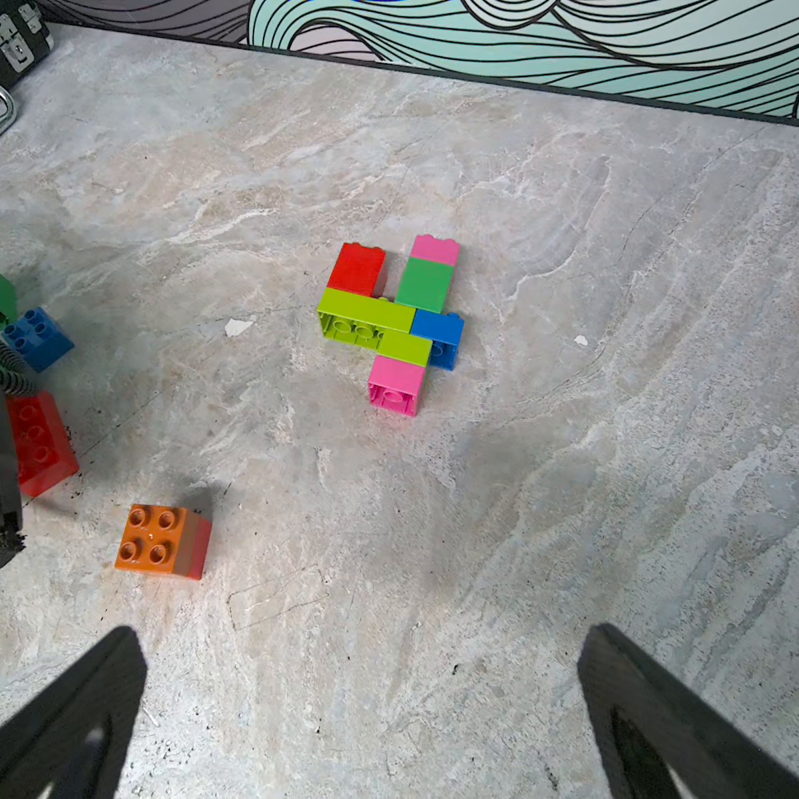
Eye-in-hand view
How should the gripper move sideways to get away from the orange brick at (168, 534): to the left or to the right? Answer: right
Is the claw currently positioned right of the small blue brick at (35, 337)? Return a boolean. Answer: true
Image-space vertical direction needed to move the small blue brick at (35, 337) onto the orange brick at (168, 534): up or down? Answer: down
